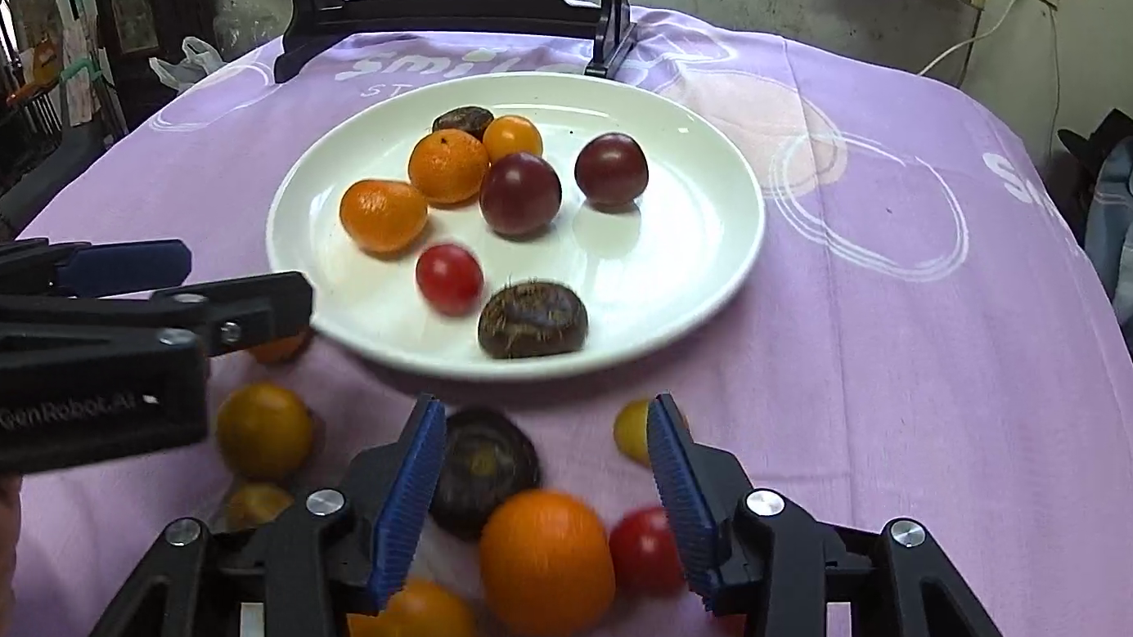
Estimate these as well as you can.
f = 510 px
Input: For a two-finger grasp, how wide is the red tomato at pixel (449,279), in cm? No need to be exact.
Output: approximately 3 centimetres
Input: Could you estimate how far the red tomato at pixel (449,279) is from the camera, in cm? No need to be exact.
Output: approximately 20 centimetres
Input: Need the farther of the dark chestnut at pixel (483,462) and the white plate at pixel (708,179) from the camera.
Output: the white plate
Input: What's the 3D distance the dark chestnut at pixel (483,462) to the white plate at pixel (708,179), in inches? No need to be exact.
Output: approximately 8 inches
